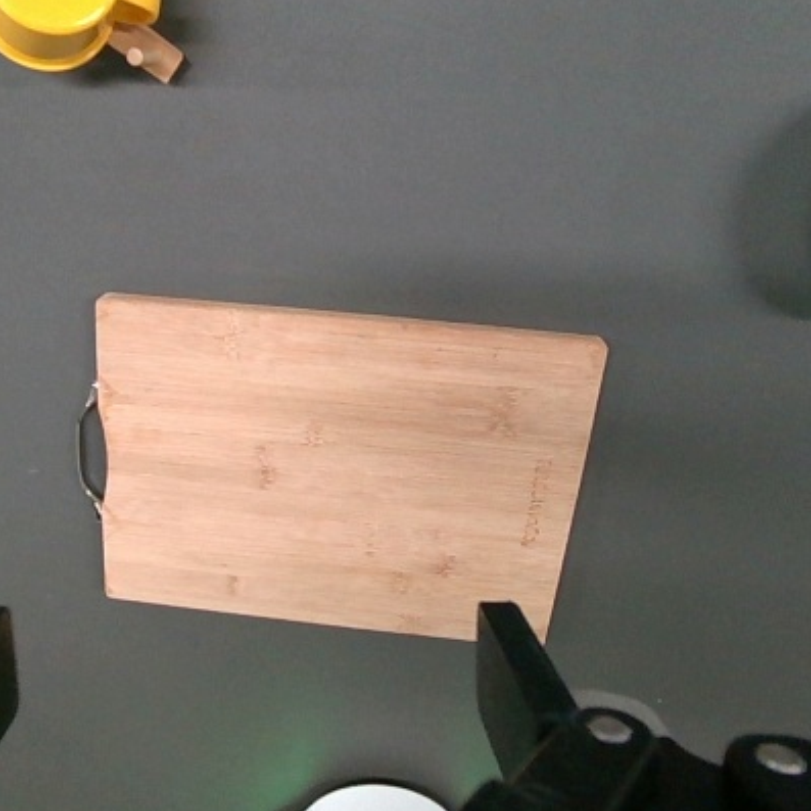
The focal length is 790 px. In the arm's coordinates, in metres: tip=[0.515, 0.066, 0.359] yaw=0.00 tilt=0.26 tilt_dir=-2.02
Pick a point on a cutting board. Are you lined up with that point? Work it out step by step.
Cutting board: at (317, 468)
Going straight down, the gripper lands at: (345, 272)
Gap right in the picture ~ -0.018 m
Gap up in the picture ~ -0.135 m
Picture right, in the arm's axes = (cos(yaw), sin(yaw)) = (cos(0.00), sin(0.00)) = (1.000, 0.000)
Picture up, in the arm's axes = (-sin(yaw), cos(yaw)) = (0.000, 1.000)
Move = gap right * picture right + gap up * picture up = -0.018 * (1.000, 0.000) + (-0.135) * (0.000, 1.000) = (-0.018, -0.135) m
Goal = tip + move = (0.515, 0.066) + (-0.018, -0.135) = (0.497, -0.069) m
Distance to move = sqrt((-0.018)**2 + (-0.135)**2) = 0.136 m
Lined up (within 0.02 m)? 0.136 >= 0.02, so no
